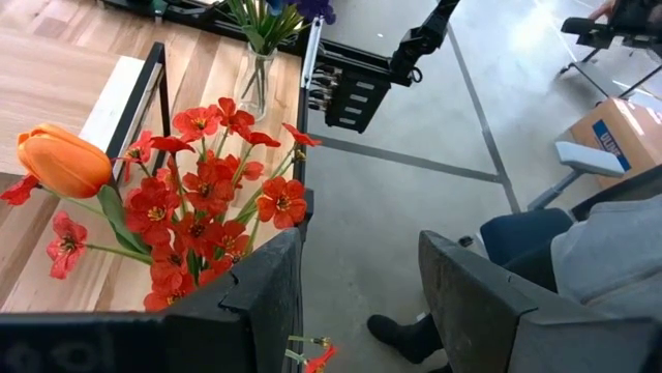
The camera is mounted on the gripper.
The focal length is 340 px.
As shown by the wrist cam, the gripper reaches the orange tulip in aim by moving up.
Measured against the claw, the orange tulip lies left.
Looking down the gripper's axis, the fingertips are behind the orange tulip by 0.071 meters.
